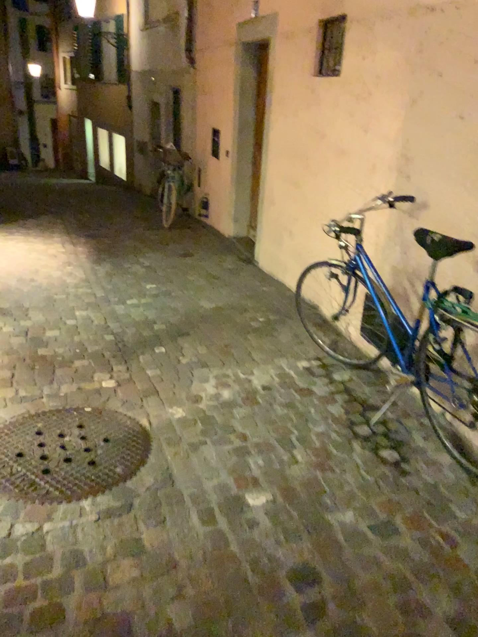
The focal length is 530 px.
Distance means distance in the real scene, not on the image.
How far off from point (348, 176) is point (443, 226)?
3.72ft

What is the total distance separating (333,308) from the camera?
3432mm

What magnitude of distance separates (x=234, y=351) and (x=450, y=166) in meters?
1.62

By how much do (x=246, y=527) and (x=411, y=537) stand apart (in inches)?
22.3

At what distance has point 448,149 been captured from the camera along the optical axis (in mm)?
2465

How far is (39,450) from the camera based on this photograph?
2223 millimetres

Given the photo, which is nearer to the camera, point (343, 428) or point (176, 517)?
point (176, 517)

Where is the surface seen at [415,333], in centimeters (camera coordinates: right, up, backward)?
(86, -11, -258)

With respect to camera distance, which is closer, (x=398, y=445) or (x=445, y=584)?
(x=445, y=584)

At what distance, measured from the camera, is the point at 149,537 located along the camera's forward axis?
1752mm

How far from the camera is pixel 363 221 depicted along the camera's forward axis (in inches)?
113

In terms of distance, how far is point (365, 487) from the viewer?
2066mm

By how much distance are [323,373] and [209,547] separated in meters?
1.50

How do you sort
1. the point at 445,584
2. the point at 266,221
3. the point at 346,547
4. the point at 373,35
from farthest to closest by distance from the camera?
the point at 266,221 > the point at 373,35 > the point at 346,547 > the point at 445,584

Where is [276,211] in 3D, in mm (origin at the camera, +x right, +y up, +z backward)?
(343, 896, -4750)

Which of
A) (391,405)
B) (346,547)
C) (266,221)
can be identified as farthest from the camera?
(266,221)

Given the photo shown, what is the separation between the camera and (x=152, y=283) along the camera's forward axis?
15.0 ft

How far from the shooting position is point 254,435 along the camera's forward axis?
2.38 m

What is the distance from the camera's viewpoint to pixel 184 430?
2422 millimetres

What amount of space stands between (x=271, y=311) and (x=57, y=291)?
1.73 m

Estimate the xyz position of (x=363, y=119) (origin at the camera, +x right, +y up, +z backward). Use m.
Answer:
(0.77, 1.18, -3.26)

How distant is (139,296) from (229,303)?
2.40 feet
